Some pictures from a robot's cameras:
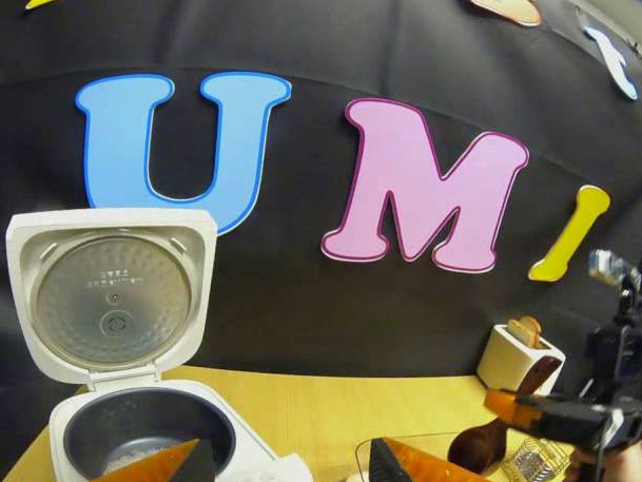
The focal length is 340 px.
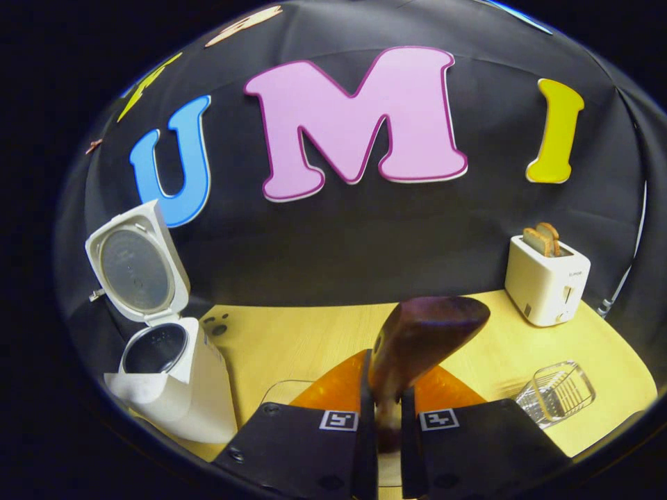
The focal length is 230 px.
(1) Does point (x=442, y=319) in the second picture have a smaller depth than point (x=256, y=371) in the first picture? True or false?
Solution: true
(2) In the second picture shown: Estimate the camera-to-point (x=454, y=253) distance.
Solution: 43.1 centimeters
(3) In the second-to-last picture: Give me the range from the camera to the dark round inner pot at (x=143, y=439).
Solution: 35.7 centimeters
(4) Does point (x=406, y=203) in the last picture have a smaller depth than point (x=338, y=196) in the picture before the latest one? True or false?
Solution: true
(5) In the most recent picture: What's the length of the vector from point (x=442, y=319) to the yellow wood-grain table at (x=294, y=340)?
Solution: 49.5 centimeters
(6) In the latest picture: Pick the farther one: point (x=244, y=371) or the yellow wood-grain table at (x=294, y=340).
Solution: the yellow wood-grain table at (x=294, y=340)
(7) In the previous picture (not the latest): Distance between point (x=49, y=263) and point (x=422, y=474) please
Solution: 37.8 centimeters
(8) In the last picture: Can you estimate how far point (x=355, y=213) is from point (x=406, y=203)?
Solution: 9.4 centimeters
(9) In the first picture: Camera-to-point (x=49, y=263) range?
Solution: 27.0 centimeters
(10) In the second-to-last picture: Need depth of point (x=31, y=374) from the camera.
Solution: 51.7 centimeters
